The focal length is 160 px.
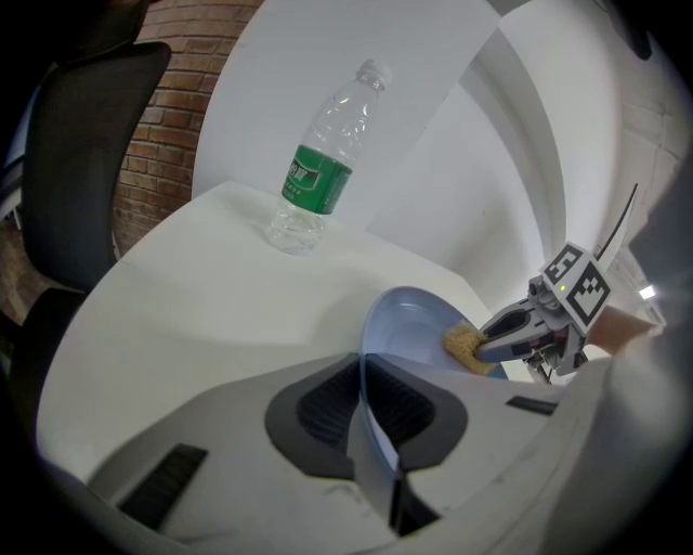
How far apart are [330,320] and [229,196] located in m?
0.267

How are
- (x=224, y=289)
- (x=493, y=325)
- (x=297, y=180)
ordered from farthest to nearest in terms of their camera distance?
(x=493, y=325)
(x=297, y=180)
(x=224, y=289)

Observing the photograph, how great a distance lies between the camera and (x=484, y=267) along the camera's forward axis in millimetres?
885

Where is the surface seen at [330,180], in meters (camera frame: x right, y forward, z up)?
(-0.021, 0.145, 0.091)

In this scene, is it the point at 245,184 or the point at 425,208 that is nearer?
the point at 245,184

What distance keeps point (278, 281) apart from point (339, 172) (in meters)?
0.125

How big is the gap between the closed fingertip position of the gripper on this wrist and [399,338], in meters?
0.071

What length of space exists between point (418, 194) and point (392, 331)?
539mm

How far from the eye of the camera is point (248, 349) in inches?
3.93

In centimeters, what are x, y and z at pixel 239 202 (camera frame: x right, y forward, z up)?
(-18.7, 22.7, 12.0)

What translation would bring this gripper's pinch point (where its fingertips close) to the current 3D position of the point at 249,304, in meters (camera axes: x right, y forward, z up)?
(-0.096, 0.016, 0.028)

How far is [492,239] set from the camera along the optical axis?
2.403ft

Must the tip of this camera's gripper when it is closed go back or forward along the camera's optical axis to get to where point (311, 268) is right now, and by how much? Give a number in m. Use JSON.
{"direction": "forward", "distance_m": 0.091}

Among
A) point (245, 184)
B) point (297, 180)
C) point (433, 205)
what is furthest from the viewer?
point (433, 205)

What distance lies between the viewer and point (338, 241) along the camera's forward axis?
0.945 feet

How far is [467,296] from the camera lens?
17.32 inches

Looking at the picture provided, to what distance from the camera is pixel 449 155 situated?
17.33 inches

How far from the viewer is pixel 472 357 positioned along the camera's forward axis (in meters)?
0.179

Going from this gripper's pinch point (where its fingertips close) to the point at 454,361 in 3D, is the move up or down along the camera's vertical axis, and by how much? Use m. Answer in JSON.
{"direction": "down", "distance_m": 0.066}

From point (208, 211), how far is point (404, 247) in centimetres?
66.1

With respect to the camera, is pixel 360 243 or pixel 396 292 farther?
pixel 360 243

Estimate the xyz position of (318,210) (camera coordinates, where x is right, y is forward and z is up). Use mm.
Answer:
(-36, 165, 68)

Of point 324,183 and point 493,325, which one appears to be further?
point 493,325

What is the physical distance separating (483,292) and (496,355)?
1281 millimetres

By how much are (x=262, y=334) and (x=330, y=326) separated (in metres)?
0.062

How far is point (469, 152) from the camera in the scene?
0.432 metres

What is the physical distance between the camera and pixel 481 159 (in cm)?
45.0
